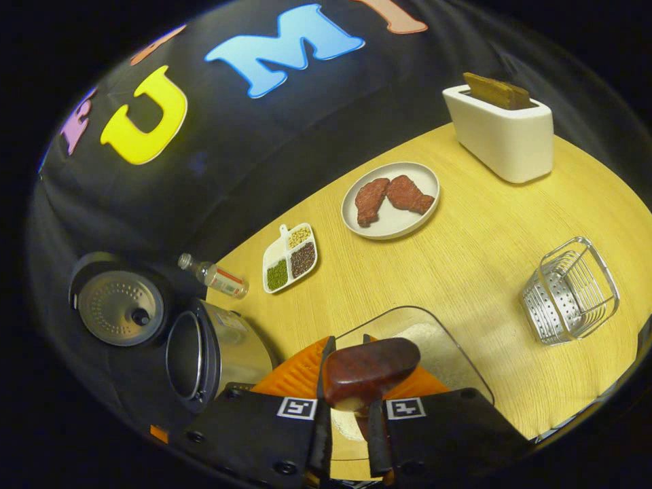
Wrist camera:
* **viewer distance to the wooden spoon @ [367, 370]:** 2.4 inches
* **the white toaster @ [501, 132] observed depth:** 7.6 inches
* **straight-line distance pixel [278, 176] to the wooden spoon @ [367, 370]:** 24.2 inches
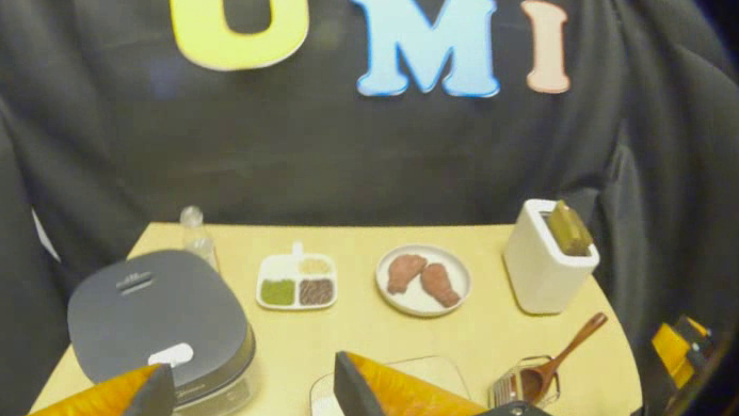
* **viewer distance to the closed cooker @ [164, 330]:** 13.6 inches
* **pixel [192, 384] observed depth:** 11.7 inches
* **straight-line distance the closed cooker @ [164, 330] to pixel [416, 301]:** 19.2 inches
